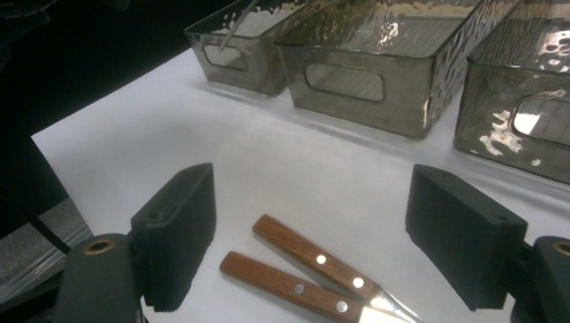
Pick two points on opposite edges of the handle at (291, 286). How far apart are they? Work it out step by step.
True span ≈ 1.3 cm
Opposite edges: (286, 299), (295, 278)
Apparent span = √((295 − 286)² + (299 − 278)²) = 23 px
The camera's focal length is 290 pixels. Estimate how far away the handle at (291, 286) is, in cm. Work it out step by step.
Distance = focal length × true span ÷ apparent span = 290 × 1.3 ÷ 23 = 16.4 cm
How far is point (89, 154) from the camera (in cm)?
37.5
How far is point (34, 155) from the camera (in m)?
1.061
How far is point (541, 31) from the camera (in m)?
0.320
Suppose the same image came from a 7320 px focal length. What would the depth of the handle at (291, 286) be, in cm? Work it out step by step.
Distance = focal length × true span ÷ apparent span = 7320 × 1.3 ÷ 23 = 413.7 cm
